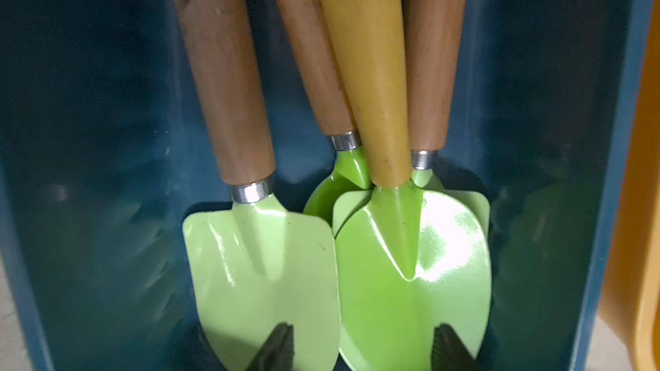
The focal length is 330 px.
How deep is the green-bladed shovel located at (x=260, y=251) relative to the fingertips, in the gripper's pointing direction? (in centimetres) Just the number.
4.7
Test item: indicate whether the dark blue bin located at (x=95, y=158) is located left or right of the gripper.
left
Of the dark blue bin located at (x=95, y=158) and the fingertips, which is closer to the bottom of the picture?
the fingertips
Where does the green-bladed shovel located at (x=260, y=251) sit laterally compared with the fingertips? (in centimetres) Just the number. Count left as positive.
+4.8
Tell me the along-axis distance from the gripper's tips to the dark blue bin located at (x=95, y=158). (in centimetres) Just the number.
3.0
